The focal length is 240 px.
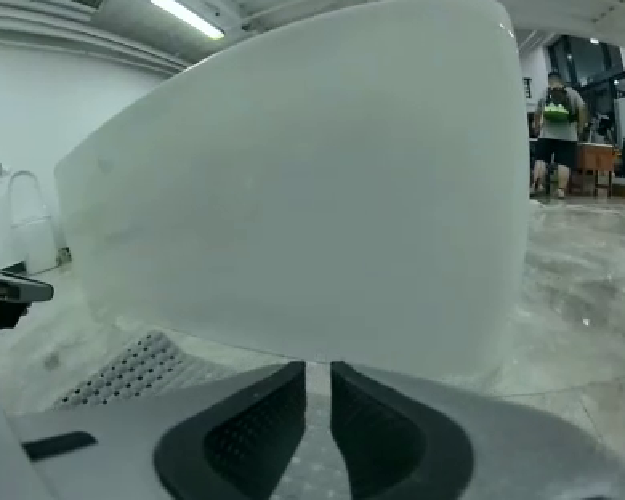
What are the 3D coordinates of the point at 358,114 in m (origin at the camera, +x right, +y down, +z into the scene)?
(0.060, -0.178, 0.288)

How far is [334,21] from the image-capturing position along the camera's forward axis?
0.253m

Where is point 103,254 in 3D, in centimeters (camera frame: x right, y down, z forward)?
(-65.3, 1.6, 61.9)

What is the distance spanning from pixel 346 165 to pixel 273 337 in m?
0.346

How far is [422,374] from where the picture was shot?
0.370m

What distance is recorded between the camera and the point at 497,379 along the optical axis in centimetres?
31.2

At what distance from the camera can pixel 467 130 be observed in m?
0.250

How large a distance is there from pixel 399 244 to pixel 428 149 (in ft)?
0.433

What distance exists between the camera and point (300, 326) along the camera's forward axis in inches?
16.82

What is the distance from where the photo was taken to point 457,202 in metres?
0.281

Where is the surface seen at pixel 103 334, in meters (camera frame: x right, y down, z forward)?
(-0.616, 0.251, 0.564)

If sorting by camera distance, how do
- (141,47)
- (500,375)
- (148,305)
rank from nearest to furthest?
(500,375)
(148,305)
(141,47)

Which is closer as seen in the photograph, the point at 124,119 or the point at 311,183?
the point at 311,183

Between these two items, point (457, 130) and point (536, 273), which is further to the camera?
point (536, 273)

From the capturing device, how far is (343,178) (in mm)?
321

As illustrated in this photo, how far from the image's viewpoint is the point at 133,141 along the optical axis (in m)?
0.438

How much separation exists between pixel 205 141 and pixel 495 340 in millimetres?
585

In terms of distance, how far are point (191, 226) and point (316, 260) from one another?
0.857 ft

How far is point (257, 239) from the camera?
0.400 meters

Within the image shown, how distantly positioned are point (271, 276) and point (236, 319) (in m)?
0.150

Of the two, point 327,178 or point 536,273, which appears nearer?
point 327,178

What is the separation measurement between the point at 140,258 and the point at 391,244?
1.954 feet

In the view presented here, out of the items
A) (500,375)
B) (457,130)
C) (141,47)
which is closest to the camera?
(457,130)
